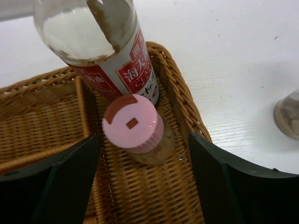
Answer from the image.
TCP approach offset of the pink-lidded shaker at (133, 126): 0.7 centimeters.
